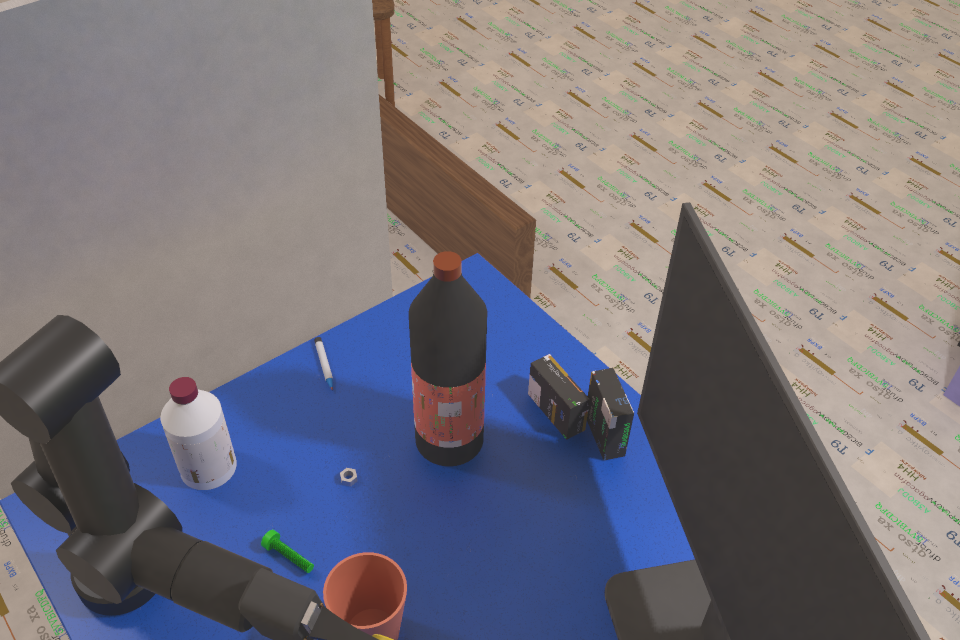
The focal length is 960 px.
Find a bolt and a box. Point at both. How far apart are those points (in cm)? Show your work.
Bolt: at (285, 550), depth ≈ 110.8 cm
Box: at (609, 414), depth ≈ 116.2 cm
Gap across the image ≈ 40.9 cm
Depth gap = 116.2 - 110.8 = 5.4 cm
Distance = sqrt(gap across the image^2 + depth gap^2) = sqrt(40.9^2 + 5.4^2) = 41.3 cm
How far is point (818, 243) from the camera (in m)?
2.747
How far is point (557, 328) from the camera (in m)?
1.379
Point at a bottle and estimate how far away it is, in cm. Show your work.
Position in the image: (448, 365)
Edges: (411, 358), (485, 358)
Size in pixels = 485 - 411 = 74 px
Real size ≈ 8.4 cm
Distance = focal length * real size / size in pixels = 960 * 8.4 / 74 = 109.0 cm
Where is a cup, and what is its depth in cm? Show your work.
Position in the image: (367, 593)
Edges: (324, 584), (404, 600)
Size in pixels = sqrt((404 - 324)^2 + (600 - 584)^2) = 82 px
Real size ≈ 8.8 cm
Distance = focal length * real size / size in pixels = 960 * 8.8 / 82 = 103.0 cm
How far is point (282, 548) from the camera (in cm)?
110.9
